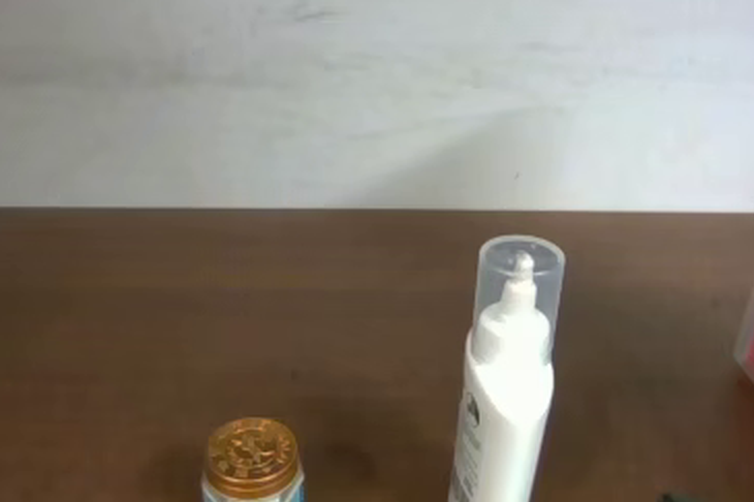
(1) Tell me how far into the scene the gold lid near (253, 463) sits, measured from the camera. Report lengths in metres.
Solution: 0.273 m or so.
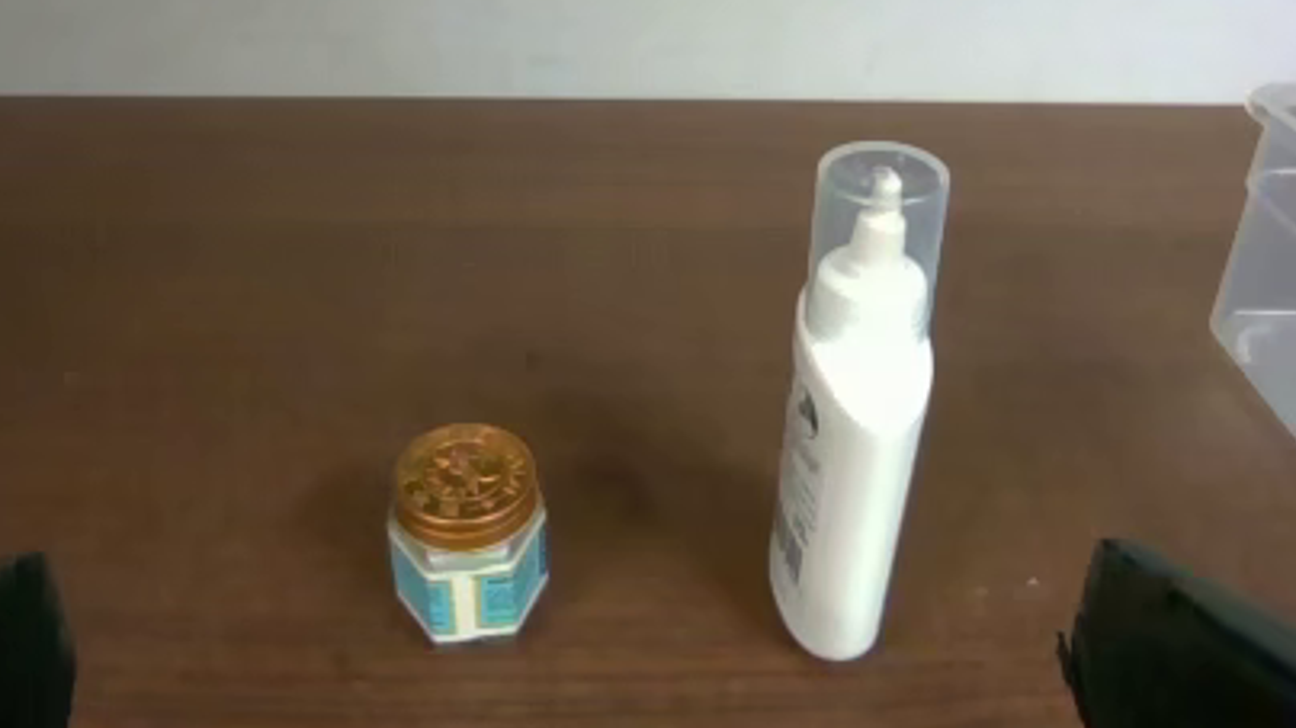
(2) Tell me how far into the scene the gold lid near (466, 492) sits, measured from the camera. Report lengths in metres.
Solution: 0.275 m or so.
